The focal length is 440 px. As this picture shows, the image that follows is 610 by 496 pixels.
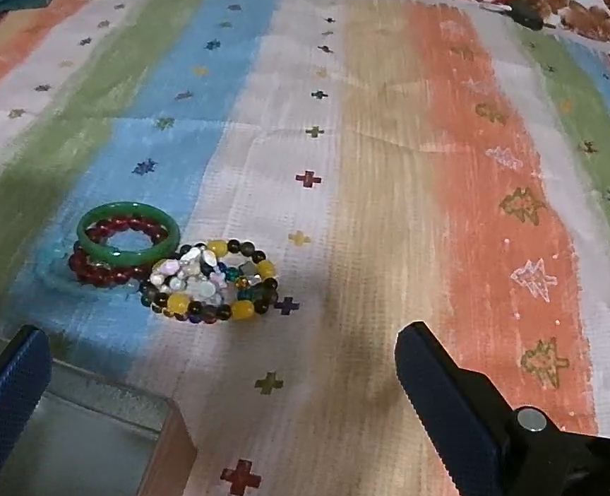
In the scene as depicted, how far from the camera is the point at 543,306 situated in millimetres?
294

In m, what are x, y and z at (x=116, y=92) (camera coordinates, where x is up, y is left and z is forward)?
(0.173, 0.205, 0.427)

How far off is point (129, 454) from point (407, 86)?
0.436 metres

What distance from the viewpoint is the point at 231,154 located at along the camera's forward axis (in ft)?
1.204

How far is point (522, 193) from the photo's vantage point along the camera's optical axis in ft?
1.181

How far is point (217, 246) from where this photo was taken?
0.300m

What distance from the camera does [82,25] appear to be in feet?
1.766

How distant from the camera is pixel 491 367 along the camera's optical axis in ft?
0.863

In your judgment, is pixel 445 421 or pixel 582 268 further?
pixel 582 268

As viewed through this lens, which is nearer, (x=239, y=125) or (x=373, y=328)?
(x=373, y=328)

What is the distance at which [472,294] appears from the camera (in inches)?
11.69

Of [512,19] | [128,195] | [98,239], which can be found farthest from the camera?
[512,19]

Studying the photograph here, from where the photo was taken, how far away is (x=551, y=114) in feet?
1.488

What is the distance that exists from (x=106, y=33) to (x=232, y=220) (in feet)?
1.348

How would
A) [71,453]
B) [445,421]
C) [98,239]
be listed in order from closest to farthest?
[445,421], [71,453], [98,239]

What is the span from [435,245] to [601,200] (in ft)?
0.729

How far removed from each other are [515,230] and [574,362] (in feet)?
0.395

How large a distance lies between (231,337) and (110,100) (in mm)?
310

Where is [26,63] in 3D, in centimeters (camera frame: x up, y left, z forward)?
(25.2, 37.6, 46.8)

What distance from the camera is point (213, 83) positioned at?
439 millimetres

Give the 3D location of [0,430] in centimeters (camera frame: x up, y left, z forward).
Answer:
(-4.1, 6.2, 7.0)

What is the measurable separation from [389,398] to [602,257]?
24.6cm

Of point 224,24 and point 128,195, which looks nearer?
point 128,195
